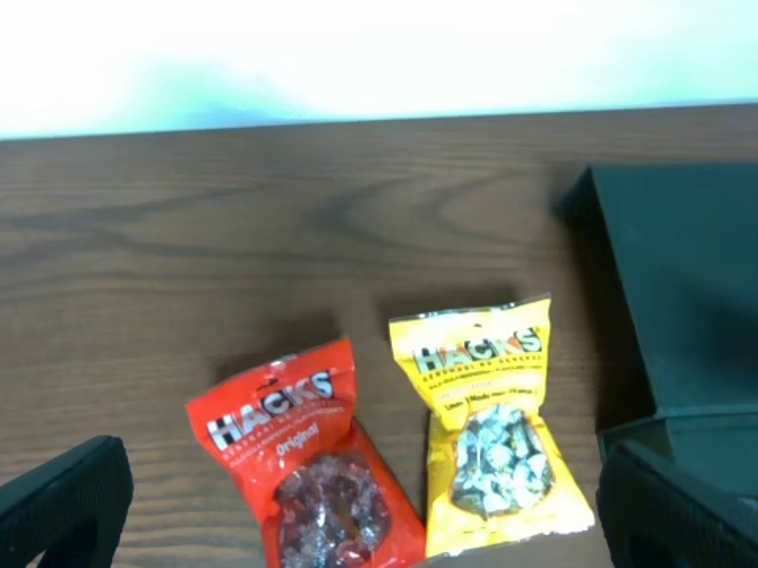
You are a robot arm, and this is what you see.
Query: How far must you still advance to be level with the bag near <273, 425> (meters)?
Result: roughly 0.181 m
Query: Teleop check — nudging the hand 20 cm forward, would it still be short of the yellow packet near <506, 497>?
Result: no
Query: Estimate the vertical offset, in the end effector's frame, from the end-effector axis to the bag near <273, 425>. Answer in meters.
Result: down: 0.150 m
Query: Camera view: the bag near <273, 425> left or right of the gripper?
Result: left
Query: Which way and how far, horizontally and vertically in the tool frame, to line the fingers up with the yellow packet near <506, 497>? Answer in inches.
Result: right: 3.8 in, then down: 7.9 in
